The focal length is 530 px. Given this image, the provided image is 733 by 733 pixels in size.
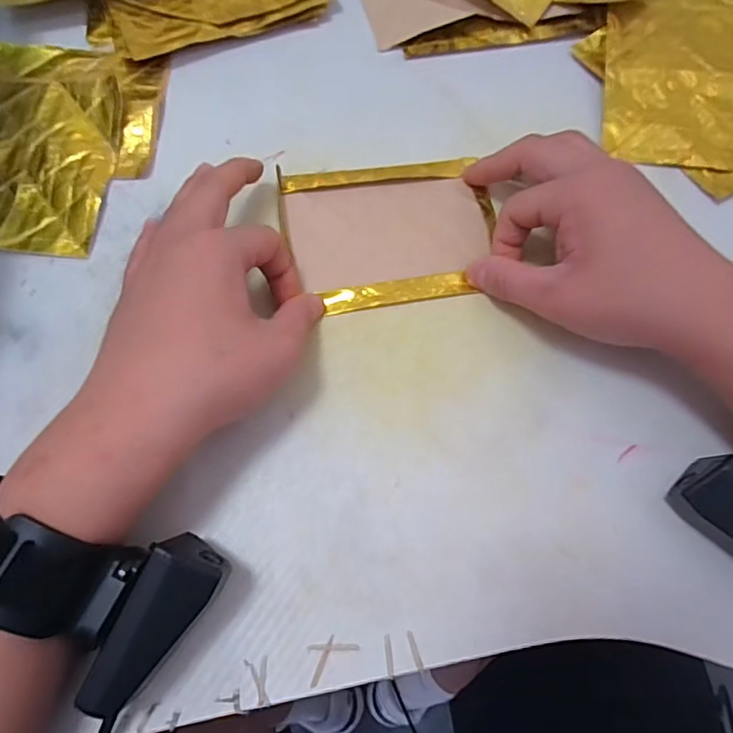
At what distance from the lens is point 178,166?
34.2 cm

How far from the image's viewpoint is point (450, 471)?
0.269 metres

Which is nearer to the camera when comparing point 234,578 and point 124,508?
point 124,508

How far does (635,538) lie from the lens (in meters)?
0.262

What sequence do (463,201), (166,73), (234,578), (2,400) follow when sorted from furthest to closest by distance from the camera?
(166,73) → (463,201) → (2,400) → (234,578)

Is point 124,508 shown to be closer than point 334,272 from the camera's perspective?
Yes

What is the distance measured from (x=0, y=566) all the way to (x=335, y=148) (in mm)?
289

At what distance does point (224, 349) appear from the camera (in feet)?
0.740

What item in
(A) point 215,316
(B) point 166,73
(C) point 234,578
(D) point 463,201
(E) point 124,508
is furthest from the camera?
(B) point 166,73

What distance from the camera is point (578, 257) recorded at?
255 mm

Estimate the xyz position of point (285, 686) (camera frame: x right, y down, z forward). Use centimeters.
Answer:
(-3.7, 14.5, 24.0)

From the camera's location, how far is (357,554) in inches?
10.21

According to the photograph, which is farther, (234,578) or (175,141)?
(175,141)

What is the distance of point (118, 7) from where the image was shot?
1.211 feet

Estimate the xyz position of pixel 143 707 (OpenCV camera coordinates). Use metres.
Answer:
(-0.100, 0.153, 0.237)

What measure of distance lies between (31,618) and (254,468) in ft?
0.362

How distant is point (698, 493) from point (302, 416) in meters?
0.193

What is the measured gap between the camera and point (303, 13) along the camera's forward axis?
0.375m

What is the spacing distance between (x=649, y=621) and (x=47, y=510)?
0.265 m

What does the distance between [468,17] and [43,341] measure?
350mm

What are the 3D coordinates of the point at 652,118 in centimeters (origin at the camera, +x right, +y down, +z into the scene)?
(18.6, -16.1, 34.5)

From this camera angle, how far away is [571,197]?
0.251m

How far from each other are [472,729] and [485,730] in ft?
0.043
